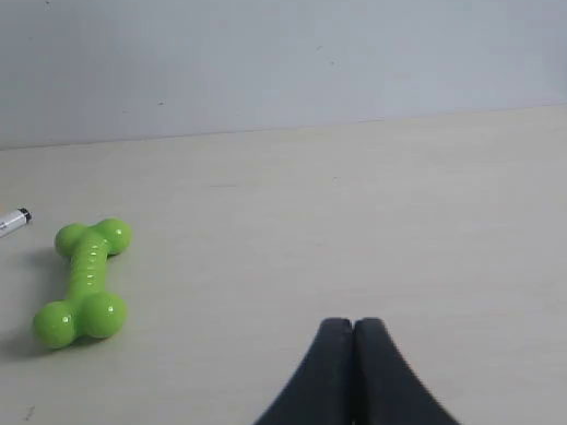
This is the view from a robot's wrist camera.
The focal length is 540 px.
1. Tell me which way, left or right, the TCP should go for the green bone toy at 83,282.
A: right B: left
B
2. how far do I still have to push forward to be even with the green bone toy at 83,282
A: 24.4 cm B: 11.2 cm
A
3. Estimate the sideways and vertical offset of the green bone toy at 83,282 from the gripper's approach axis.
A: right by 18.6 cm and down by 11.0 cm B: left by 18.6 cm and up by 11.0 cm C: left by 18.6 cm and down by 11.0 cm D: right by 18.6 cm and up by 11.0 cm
C
